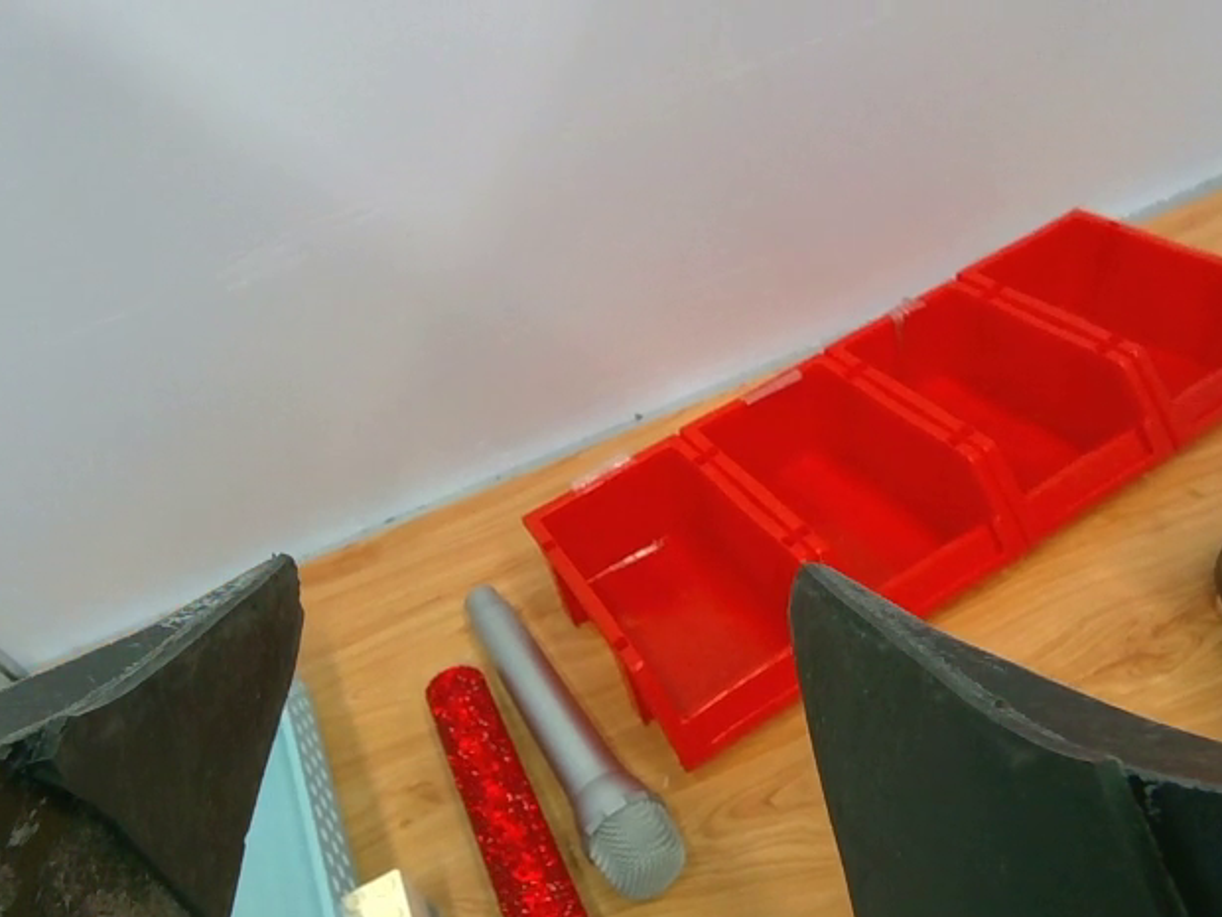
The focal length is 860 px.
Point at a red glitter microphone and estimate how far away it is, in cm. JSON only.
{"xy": [541, 906], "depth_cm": 40.9}
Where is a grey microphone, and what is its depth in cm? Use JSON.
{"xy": [633, 843], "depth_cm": 41.9}
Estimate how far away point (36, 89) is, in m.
0.470
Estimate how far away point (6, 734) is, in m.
0.074
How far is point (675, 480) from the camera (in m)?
0.568
